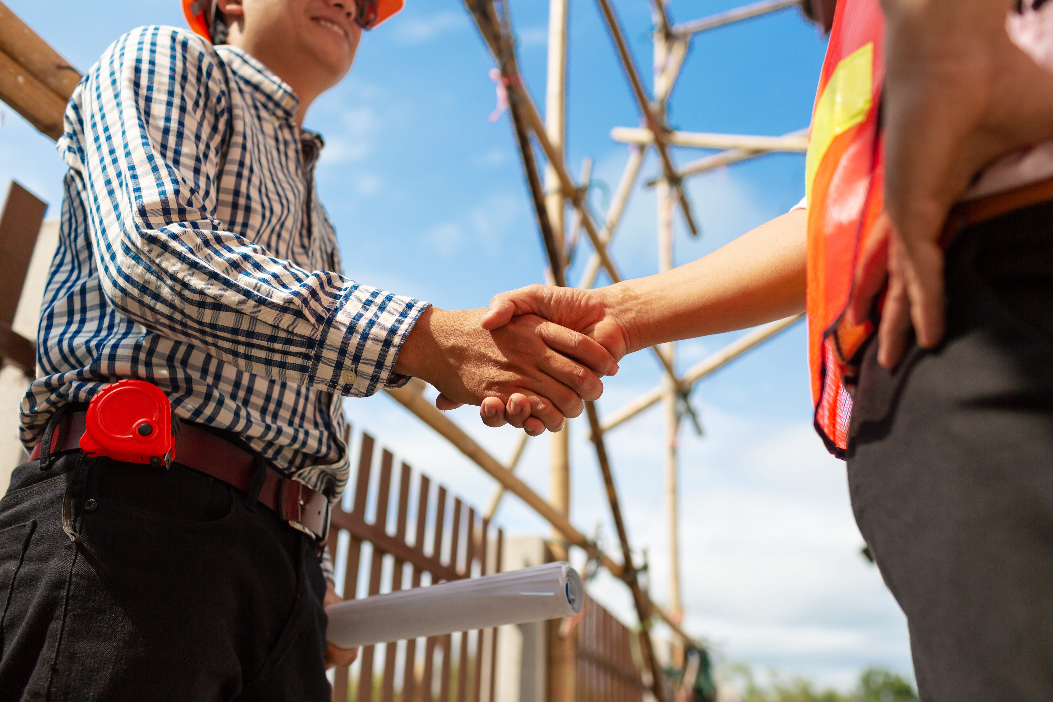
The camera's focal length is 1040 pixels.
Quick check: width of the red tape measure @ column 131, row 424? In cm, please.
About 7.1 cm.
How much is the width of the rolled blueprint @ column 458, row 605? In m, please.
The rolled blueprint @ column 458, row 605: about 0.049 m.
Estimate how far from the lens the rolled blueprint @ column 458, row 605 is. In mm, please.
It's 1026 mm away.
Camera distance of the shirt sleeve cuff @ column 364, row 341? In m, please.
The shirt sleeve cuff @ column 364, row 341 sits about 0.869 m away.
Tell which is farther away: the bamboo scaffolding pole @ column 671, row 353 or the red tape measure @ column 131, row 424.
That's the bamboo scaffolding pole.
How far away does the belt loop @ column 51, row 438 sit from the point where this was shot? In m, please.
0.848 m.
